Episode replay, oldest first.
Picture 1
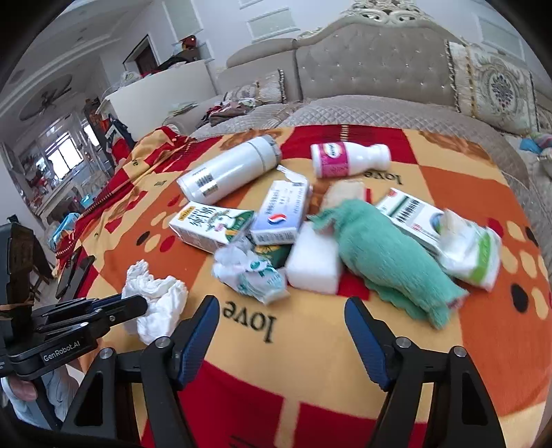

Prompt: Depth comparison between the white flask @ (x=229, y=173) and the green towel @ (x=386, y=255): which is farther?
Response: white flask

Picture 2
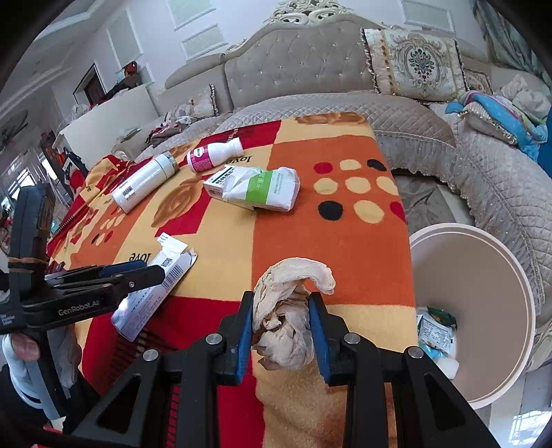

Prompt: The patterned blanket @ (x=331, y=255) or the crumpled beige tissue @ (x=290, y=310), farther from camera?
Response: patterned blanket

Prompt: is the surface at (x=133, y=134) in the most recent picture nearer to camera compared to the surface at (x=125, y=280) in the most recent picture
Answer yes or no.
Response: No

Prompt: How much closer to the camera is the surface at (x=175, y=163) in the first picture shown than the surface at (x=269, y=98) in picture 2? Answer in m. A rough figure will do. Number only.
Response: 0.77

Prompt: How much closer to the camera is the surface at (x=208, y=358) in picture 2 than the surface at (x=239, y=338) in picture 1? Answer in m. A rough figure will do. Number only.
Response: 0.10

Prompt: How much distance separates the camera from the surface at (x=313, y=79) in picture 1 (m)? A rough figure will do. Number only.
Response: 1.20

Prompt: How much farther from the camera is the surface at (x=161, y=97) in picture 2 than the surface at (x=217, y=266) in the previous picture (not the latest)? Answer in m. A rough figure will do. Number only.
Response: 1.40

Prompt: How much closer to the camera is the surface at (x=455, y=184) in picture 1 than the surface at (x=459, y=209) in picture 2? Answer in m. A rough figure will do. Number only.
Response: 0.53

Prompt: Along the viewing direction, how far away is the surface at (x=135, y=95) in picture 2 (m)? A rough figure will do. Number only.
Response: 1.42

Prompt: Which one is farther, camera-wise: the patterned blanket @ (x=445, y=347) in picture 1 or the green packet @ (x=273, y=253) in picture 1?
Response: green packet

